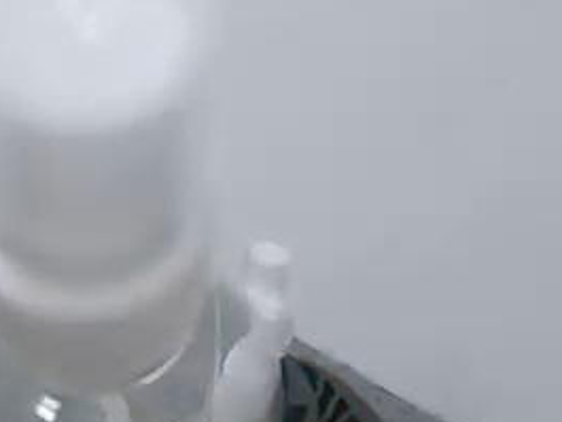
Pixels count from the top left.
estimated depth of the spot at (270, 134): 59.6 cm
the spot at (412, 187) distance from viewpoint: 55.7 cm
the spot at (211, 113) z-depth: 61.1 cm
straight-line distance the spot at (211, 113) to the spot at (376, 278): 14.6 cm
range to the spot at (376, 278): 58.6 cm
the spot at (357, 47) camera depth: 54.9 cm
